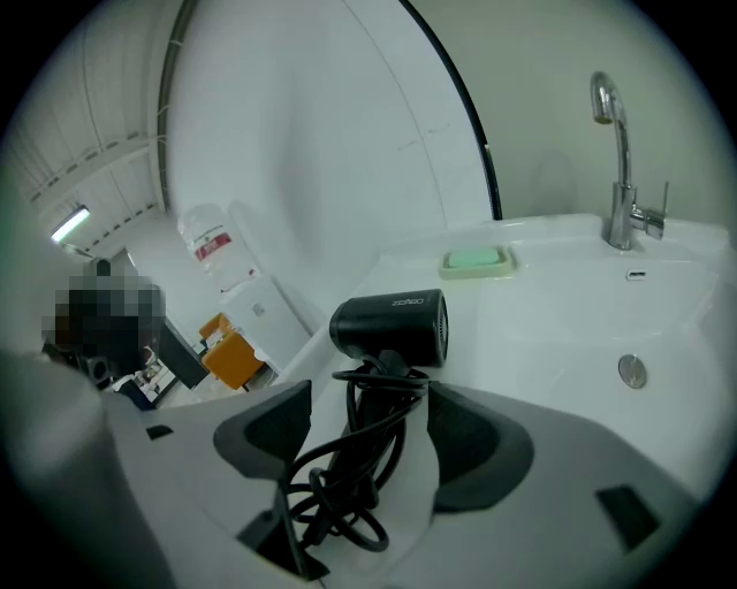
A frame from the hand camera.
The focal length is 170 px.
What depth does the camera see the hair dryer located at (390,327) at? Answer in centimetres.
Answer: 15.2 cm
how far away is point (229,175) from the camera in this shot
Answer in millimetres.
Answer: 600 mm
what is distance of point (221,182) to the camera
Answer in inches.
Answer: 26.3 in
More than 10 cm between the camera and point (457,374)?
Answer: Yes
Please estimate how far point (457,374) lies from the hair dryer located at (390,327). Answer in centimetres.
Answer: 10.0 cm
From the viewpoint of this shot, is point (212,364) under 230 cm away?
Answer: Yes
